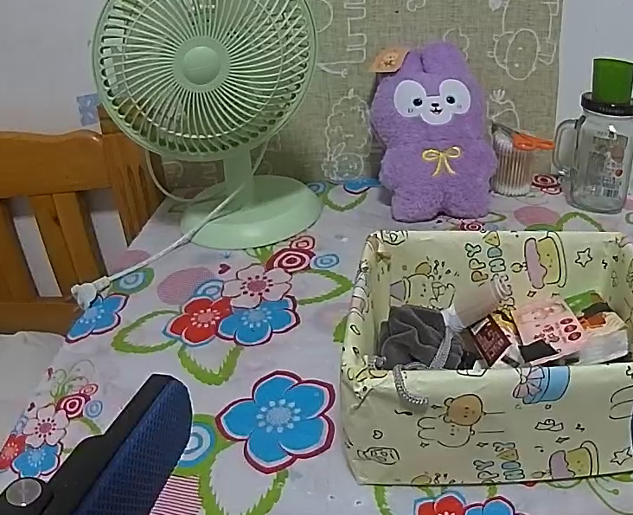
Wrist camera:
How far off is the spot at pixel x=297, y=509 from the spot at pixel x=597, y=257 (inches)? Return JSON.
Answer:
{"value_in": 10.8}
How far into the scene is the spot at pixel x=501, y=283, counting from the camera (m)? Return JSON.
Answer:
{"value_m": 0.373}
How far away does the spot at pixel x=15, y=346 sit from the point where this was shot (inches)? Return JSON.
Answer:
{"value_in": 23.3}
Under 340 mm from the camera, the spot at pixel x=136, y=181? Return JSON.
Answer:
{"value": false}
